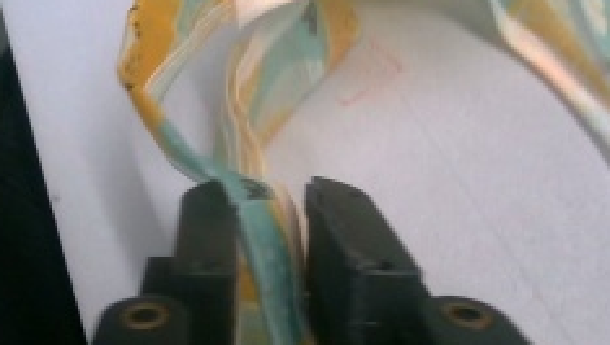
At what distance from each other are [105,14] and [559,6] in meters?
0.15

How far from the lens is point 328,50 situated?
0.578ft

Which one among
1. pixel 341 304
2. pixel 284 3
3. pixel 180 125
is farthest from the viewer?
pixel 180 125

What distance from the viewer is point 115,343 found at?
0.200ft

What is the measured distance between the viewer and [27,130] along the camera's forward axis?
7.28 inches

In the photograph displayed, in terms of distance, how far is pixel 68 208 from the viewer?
0.16 metres

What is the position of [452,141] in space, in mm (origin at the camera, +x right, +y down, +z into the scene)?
(41, -9, 169)

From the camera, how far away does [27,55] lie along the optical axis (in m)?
0.19

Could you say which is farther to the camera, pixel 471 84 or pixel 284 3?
pixel 471 84

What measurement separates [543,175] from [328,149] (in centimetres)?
5.8

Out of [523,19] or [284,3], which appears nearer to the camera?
[284,3]

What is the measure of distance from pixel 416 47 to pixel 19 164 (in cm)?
13.5

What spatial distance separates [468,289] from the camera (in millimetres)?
148

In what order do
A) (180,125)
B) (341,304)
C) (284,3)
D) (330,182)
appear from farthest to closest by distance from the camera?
(180,125) > (284,3) > (330,182) > (341,304)

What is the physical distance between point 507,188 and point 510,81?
0.04m

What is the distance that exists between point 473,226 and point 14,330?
5.19 inches

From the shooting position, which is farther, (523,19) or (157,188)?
(523,19)

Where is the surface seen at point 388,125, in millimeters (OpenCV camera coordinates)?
(23, -14, 171)

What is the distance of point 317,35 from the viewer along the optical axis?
17.1 cm

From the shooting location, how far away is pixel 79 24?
0.639 feet

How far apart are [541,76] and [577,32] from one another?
2.0 cm

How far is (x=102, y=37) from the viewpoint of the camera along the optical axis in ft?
0.63

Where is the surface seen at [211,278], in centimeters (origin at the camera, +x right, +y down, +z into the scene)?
(-1.3, 1.4, 7.4)
